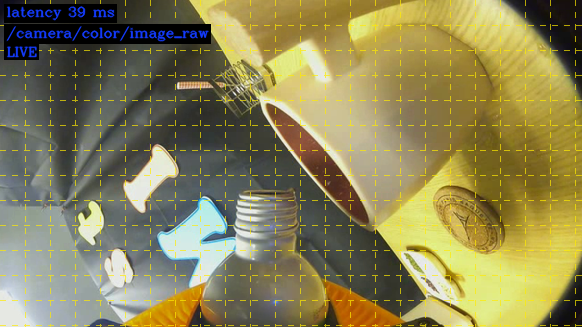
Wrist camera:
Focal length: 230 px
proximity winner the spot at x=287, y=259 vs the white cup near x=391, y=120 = the white cup near x=391, y=120
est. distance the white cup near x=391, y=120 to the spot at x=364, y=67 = 23 millimetres
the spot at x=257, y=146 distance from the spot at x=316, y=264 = 443 millimetres
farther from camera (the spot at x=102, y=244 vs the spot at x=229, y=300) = the spot at x=102, y=244
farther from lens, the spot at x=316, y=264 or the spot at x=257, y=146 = the spot at x=257, y=146
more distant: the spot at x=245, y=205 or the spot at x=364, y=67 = the spot at x=245, y=205
